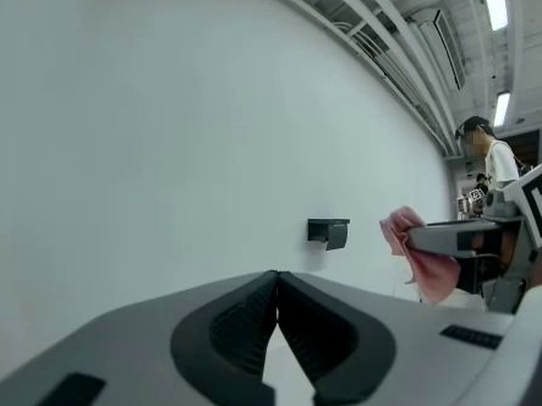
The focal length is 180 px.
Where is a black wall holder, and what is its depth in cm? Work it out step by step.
Pixel: (329, 232)
Edges: (328, 219), (328, 250)
Size in pixels = 250 − 219 = 31 px
True size ≈ 13.1 cm
Depth = focal length × true size ÷ size in pixels = 180 × 13.1 ÷ 31 = 76.1 cm
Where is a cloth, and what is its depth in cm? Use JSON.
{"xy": [419, 254], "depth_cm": 16.6}
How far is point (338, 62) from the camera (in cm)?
121.7
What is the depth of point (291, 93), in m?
0.883
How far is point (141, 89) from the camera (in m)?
0.506
